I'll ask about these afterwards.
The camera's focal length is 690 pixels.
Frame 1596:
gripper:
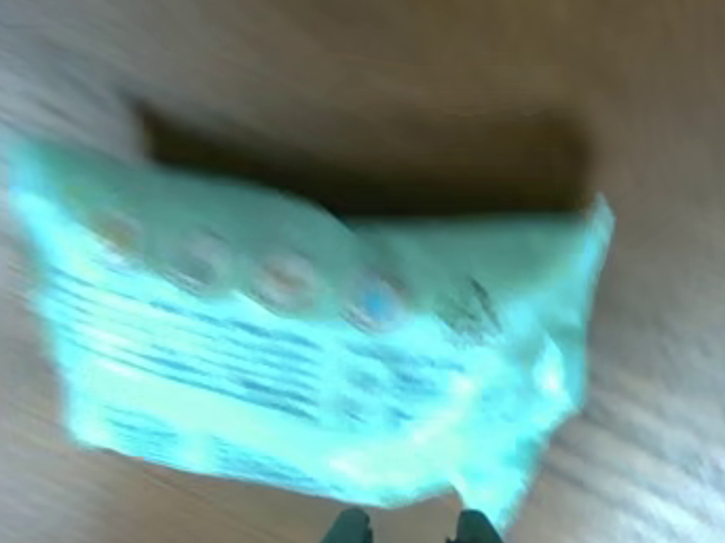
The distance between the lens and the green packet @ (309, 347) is 131 millimetres.
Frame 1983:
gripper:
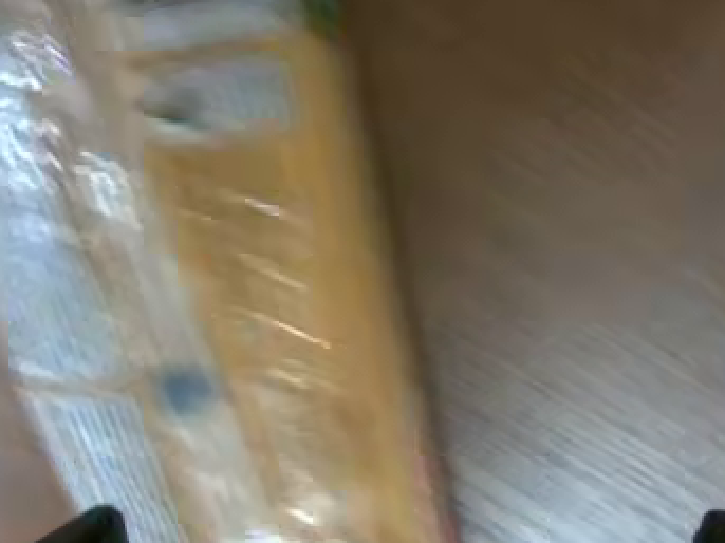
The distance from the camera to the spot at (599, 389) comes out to 153 millimetres.
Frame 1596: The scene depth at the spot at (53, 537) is 242 millimetres.
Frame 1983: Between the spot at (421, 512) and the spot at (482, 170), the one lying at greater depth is the spot at (421, 512).
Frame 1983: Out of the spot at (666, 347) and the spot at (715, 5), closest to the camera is the spot at (715, 5).
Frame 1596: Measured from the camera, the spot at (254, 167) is 156 millimetres away.
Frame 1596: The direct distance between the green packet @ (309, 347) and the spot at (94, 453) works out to 120 millimetres.
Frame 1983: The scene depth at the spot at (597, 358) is 151 millimetres.
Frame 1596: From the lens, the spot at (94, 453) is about 216 millimetres away.
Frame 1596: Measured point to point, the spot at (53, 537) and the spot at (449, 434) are 175 millimetres apart.
